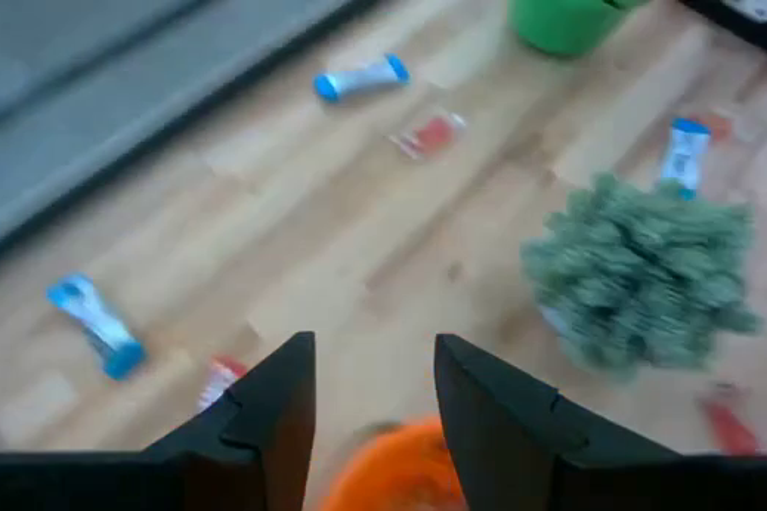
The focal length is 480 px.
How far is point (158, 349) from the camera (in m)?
0.390
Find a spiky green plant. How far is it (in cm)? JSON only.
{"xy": [633, 265], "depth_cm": 30.1}
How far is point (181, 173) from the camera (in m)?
0.455
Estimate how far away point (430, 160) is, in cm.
47.2
